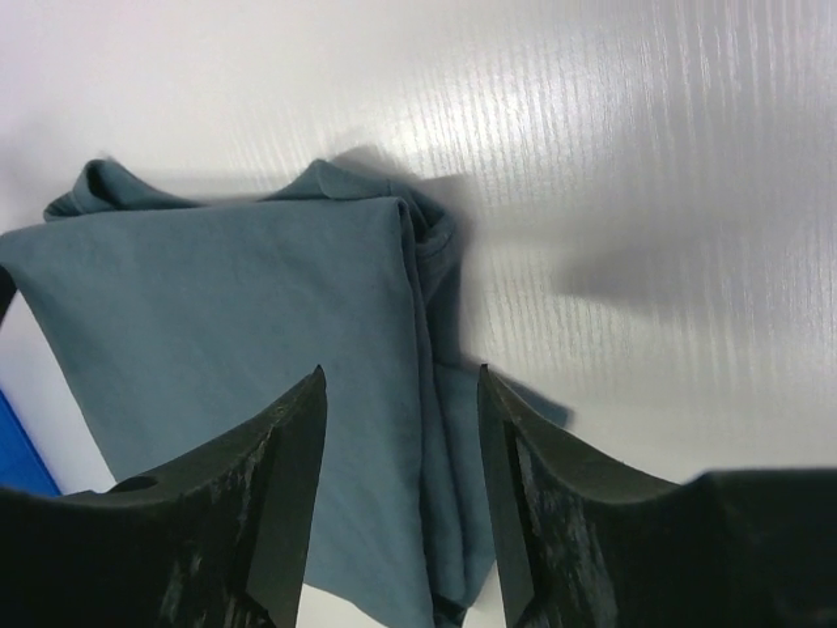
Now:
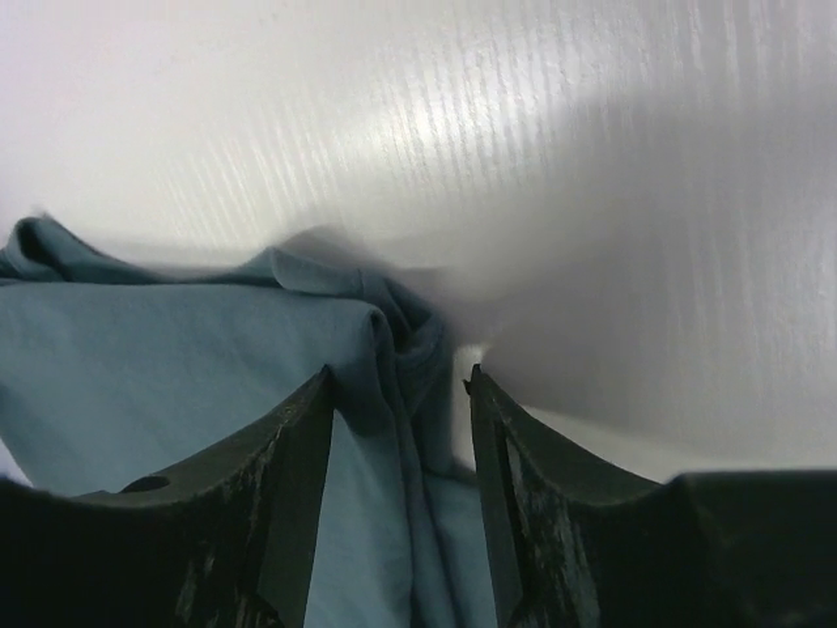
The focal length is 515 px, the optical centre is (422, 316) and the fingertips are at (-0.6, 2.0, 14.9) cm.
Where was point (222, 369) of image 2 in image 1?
[265, 271]
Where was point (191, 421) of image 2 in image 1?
[234, 323]
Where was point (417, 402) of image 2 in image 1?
[432, 289]
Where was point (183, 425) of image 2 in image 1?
[226, 328]
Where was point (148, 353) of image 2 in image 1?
[201, 265]
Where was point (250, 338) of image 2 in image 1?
[291, 242]
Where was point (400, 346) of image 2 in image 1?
[420, 237]
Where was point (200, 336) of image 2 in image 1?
[247, 244]
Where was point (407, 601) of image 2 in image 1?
[416, 481]
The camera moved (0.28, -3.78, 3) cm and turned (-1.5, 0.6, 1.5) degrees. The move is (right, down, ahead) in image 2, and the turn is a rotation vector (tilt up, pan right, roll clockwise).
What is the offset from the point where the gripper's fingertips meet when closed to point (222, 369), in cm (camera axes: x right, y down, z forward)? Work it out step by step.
In image 1: (265, 271)
Lens distortion: small
Without the rotation = (265, 271) rotated by (1.5, -0.6, -1.5) degrees = (257, 261)
Shift in y = 261 - 369 = -108 px
Pixels from centre = 261 - 316 = -55 px
Depth = (focal length * move down - pixels from centre * move ahead) / shift = (515 * (-3.78) - (-55) * 3) / (-108) = (-1946.7 - (-165)) / (-108) = -1781.7 / (-108) = 16.5 cm
Right of the camera = (x - centre x) * depth / focal length = (222 - 422) * 16.5 / 515 = -6.4 cm
Down from the camera = (y - centre y) * depth / focal length = (369 - 316) * 16.5 / 515 = 1.7 cm
From the fingertips = (right, down, depth) - fingertips = (-6.4, 1.7, 16.5) - (-0.6, 2.0, 14.9) = (-5.8, -0.3, 1.6) cm
Between the fingers? no
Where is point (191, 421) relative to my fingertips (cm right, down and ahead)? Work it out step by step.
In image 1: (234, 323)
Lens distortion: small
Without the rotation = (234, 323) rotated by (1.5, -0.6, -1.5) degrees = (228, 315)
Shift in y = 315 - 421 = -106 px
Pixels from centre = 315 - 316 = -1 px
Depth = (focal length * move down - pixels from centre * move ahead) / shift = (515 * (-3.78) - (-1) * 3) / (-106) = (-1946.7 - (-3)) / (-106) = -1943.7 / (-106) = 18.3 cm
Right of the camera = (x - centre x) * depth / focal length = (191 - 422) * 18.3 / 515 = -8.2 cm
Down from the camera = (y - centre y) * depth / focal length = (421 - 316) * 18.3 / 515 = 3.7 cm
From the fingertips = (right, down, depth) - fingertips = (-8.2, 3.7, 18.3) - (-0.6, 2.0, 14.9) = (-7.6, 1.7, 3.4) cm
Between the fingers? no
